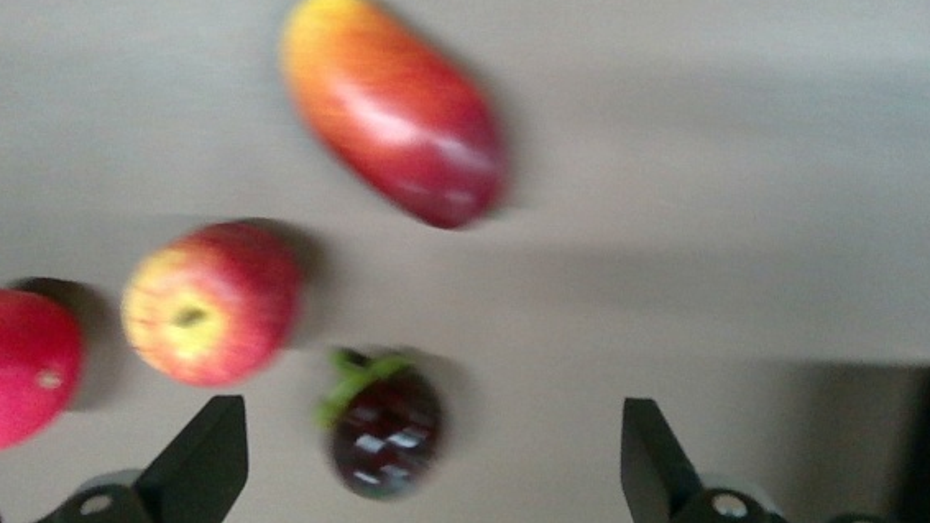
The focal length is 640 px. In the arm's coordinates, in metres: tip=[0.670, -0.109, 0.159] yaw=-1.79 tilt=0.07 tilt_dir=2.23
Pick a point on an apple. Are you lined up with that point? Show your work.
Apple: at (212, 301)
Spot straight below the gripper: (467, 270)
Offset right in the image ≈ -0.103 m
Offset up in the image ≈ 0.005 m (measured in the arm's xy plane; from this camera angle, the point appears below the landing spot)
Image right, in the arm's axes = (cos(yaw), sin(yaw)) = (cos(-1.79), sin(-1.79)) = (-0.217, -0.976)
Image up, in the arm's axes = (-sin(yaw), cos(yaw)) = (0.976, -0.217)
Move = offset right × image right + offset up × image up = -0.103 × (-0.217, -0.976) + 0.005 × (0.976, -0.217) = (0.027, 0.099) m
Goal = tip + move = (0.670, -0.109) + (0.027, 0.099) = (0.697, -0.010) m
Length of the move = √(0.027² + 0.099²) = 0.103 m
Lined up (within 0.02 m)? 0.103 ≥ 0.02, so no
